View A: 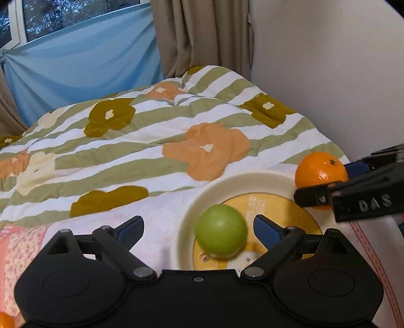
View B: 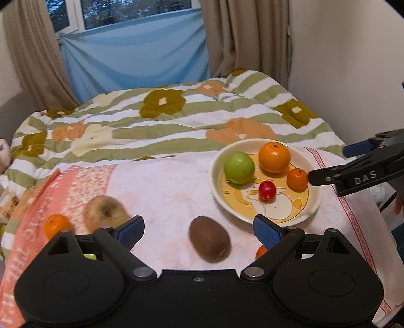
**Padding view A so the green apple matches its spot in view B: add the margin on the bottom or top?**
bottom

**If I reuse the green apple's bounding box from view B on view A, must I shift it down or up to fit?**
down

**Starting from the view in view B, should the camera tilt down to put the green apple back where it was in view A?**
no

